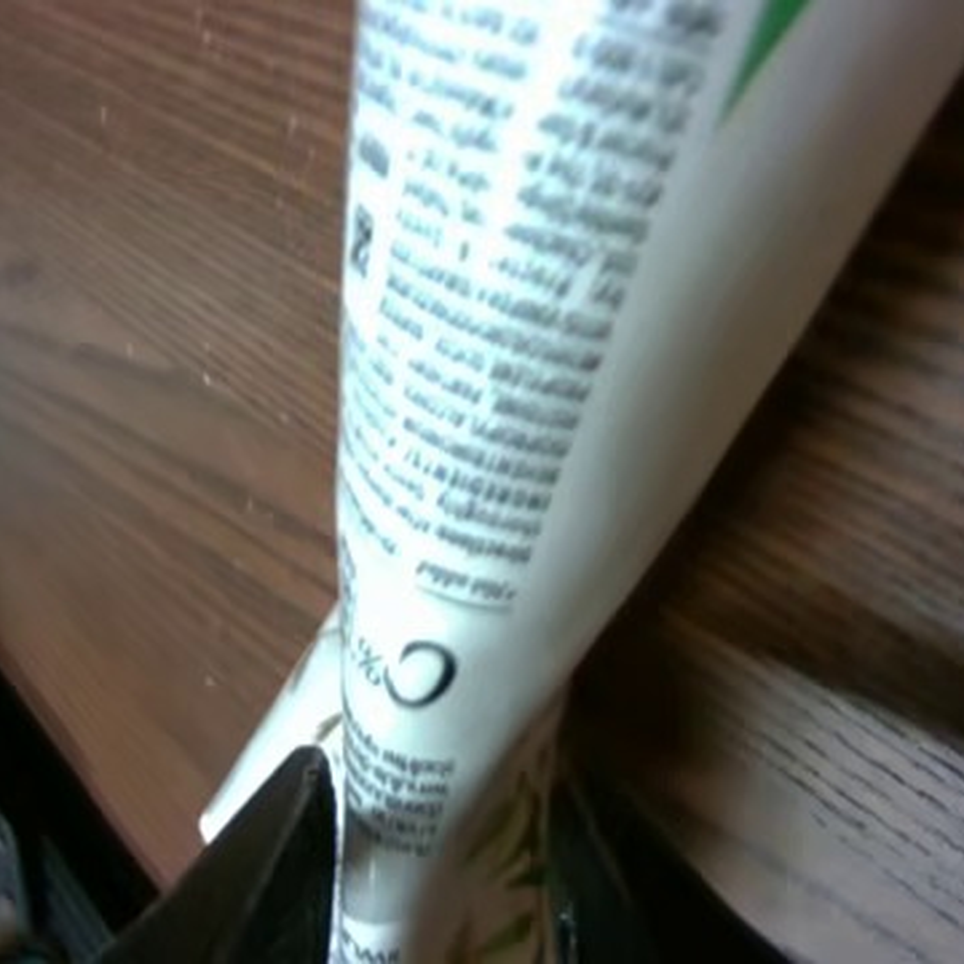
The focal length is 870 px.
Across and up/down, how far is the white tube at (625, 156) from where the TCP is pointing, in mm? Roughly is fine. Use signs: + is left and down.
[-12, -67]
